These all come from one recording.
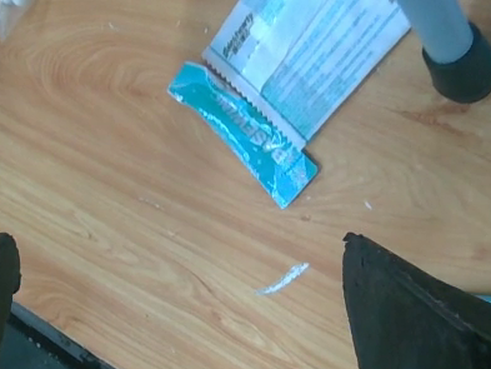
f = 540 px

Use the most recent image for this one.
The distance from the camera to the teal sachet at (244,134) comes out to 22.8 cm.
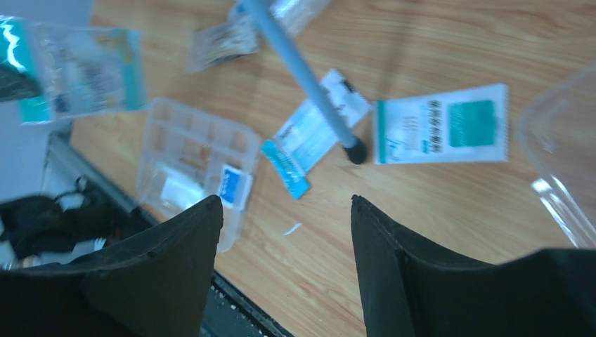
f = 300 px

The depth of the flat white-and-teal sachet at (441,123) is 25.3 cm.
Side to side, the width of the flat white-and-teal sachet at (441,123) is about 5.7 cm.
